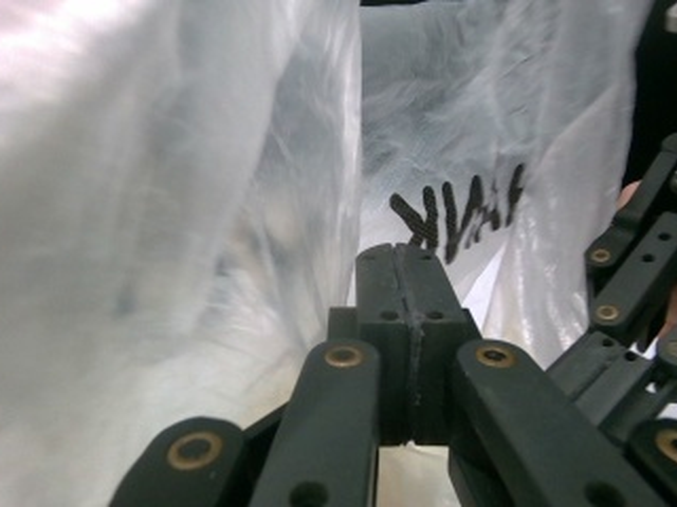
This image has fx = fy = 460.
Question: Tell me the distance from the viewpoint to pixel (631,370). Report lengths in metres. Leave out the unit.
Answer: 0.119

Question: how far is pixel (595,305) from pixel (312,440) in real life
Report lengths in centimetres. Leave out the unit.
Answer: 11.2

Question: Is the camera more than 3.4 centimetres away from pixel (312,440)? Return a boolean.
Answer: True

